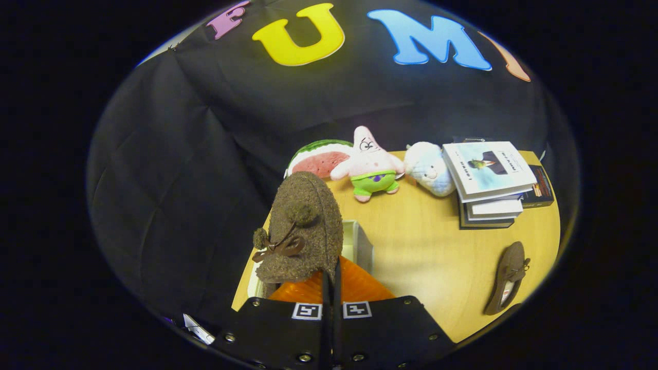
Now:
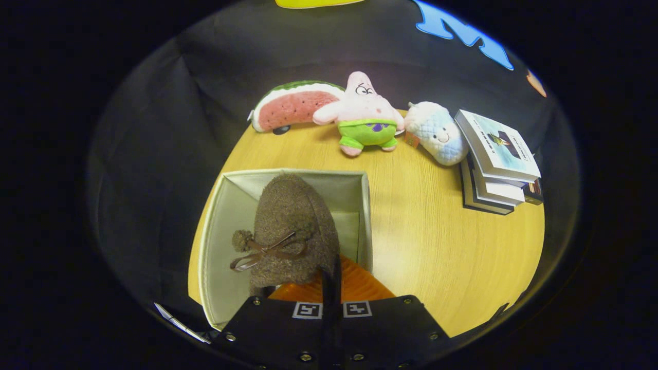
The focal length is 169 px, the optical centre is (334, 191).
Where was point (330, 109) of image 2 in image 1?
[342, 167]
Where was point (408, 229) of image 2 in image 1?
[409, 253]
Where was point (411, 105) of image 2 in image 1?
[408, 147]
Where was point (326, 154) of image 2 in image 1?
[345, 202]
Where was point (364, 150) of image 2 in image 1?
[372, 196]
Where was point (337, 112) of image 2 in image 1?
[347, 169]
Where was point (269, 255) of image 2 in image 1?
moved
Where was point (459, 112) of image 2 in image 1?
[443, 147]
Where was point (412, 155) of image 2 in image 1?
[412, 193]
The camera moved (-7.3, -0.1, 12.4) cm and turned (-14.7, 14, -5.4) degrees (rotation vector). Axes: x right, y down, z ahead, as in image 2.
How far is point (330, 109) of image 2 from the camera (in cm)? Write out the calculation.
Same point in image 1: (342, 167)
Lens distortion: too large to triangulate
Depth ≈ 33.3 cm
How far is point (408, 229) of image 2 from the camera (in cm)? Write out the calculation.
Same point in image 1: (409, 253)
Lens distortion: too large to triangulate
Depth ≈ 30.5 cm
